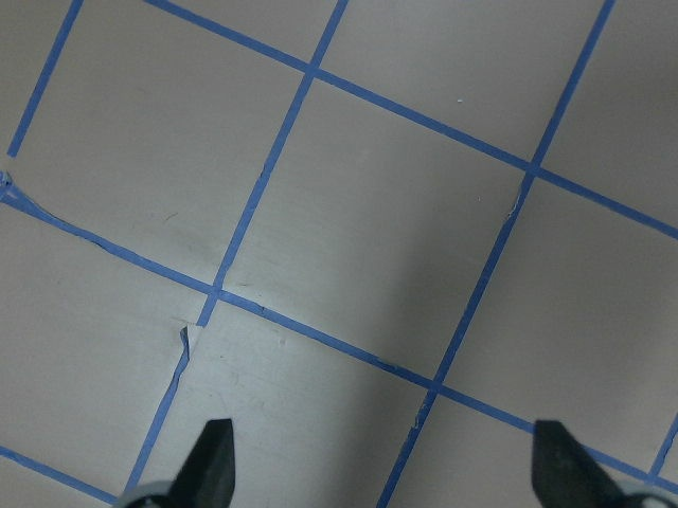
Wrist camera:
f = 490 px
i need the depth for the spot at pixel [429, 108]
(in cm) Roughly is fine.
49 centimetres.
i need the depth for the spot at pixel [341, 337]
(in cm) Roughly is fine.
49 centimetres.
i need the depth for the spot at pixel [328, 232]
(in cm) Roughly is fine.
49 centimetres.
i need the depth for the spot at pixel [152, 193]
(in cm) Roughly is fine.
49 centimetres.
